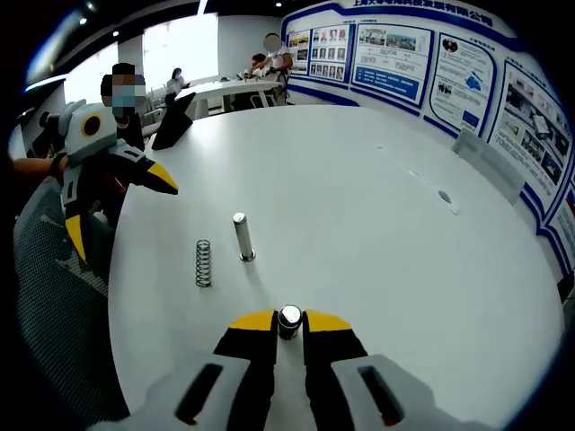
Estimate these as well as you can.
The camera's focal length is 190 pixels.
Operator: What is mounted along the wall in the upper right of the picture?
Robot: Blue and white display posters
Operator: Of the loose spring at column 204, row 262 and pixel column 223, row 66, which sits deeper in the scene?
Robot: pixel column 223, row 66
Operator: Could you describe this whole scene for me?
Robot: A gripper with yellow-tipped fingers holds a shiny metal piece over a white table, where a few small metal parts are set out. Another gripper with yellow tips is visible on the left. Behind the table are people, bright windows and a wall of blue and white display posters.
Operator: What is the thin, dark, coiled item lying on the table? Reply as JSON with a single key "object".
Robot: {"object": "spring"}
